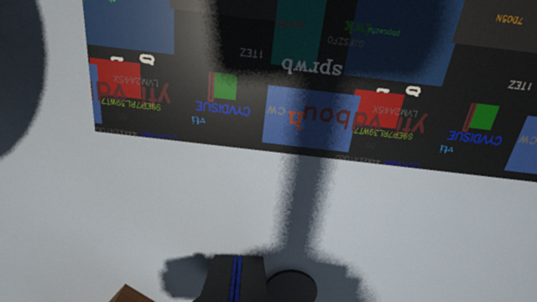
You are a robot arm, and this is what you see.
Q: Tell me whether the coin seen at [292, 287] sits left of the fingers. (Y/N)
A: N.
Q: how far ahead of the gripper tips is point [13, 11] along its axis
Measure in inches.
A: 0.2 in forward.
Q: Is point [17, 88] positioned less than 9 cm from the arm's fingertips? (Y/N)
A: N.
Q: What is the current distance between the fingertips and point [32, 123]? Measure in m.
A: My estimate: 0.103 m.
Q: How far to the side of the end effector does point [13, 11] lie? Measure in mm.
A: 72 mm to the left, roughly.
